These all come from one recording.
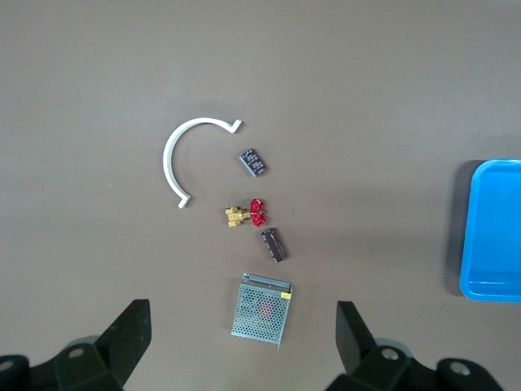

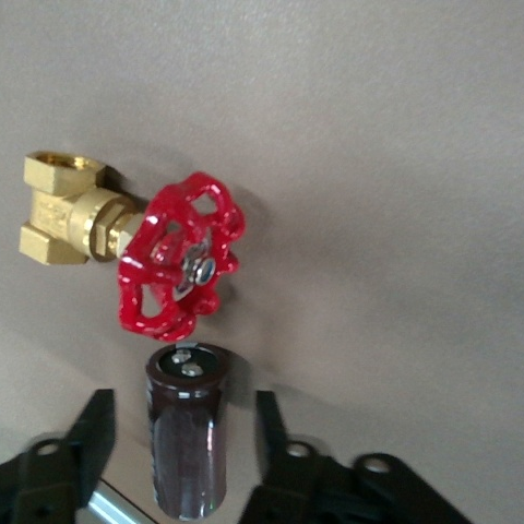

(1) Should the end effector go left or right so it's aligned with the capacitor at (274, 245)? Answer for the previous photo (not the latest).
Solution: right
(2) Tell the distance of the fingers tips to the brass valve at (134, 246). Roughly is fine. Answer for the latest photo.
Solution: 4 inches
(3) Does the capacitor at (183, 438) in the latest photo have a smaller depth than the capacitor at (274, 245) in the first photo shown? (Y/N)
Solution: Y
